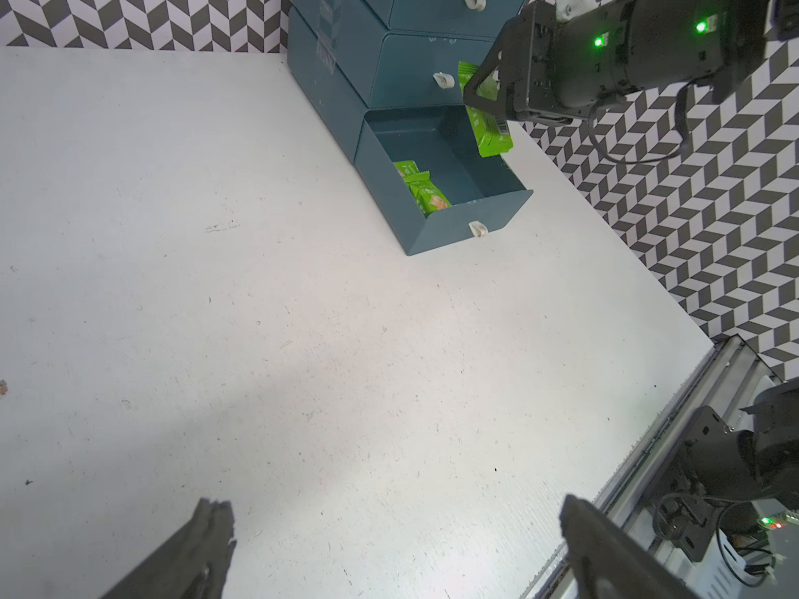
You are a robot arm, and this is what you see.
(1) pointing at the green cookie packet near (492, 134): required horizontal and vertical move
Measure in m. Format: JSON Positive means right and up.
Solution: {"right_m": 0.119, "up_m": 0.081}
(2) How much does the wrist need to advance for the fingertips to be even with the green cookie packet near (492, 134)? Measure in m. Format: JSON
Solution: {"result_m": 0.335}
